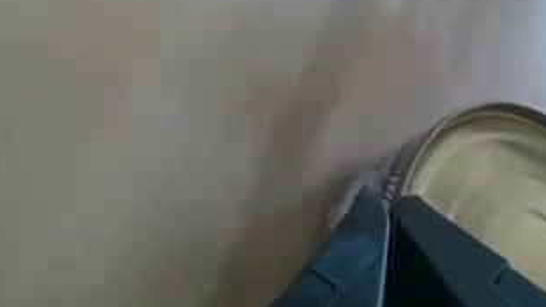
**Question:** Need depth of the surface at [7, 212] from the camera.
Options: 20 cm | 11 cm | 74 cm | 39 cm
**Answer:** 11 cm

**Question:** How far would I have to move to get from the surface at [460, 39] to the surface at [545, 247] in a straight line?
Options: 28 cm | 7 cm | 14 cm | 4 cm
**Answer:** 7 cm

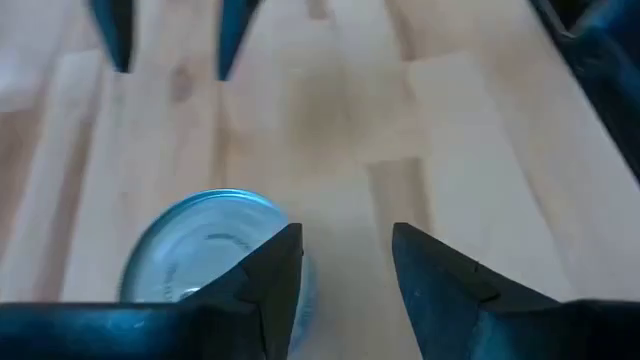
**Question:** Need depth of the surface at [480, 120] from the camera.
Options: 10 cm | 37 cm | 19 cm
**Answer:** 19 cm

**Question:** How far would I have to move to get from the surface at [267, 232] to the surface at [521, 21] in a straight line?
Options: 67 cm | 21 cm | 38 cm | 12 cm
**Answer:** 21 cm

